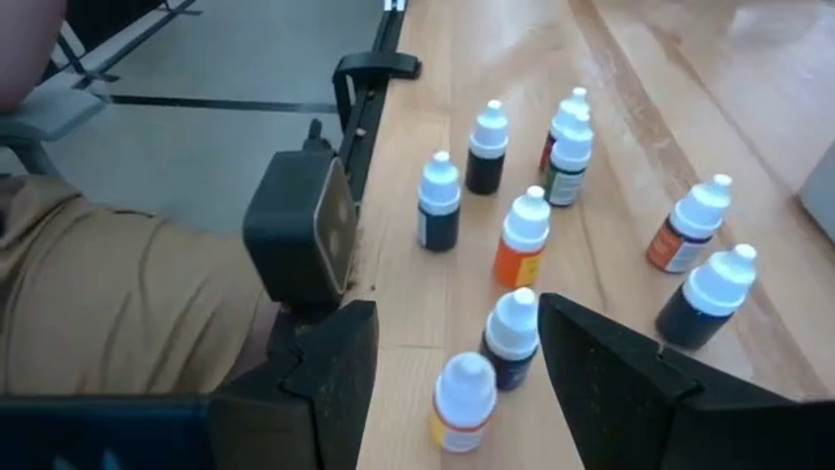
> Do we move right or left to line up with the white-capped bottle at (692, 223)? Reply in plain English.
In this image, the white-capped bottle at (692, 223) sits on the gripper's right.
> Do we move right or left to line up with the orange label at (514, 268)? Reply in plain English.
In this image, the orange label at (514, 268) sits on the gripper's right.
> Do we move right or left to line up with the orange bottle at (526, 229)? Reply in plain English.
In this image, the orange bottle at (526, 229) sits on the gripper's right.
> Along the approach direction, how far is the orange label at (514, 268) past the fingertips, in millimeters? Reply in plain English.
Counting only the direction the gripper points, the orange label at (514, 268) is ahead of the jaw tips by 63 millimeters.
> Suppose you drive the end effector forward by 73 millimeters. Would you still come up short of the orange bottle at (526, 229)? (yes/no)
No
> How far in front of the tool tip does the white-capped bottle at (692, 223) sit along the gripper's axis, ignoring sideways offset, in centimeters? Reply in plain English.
Along where the gripper points, the separation between its tips and the white-capped bottle at (692, 223) is 6.6 centimeters.
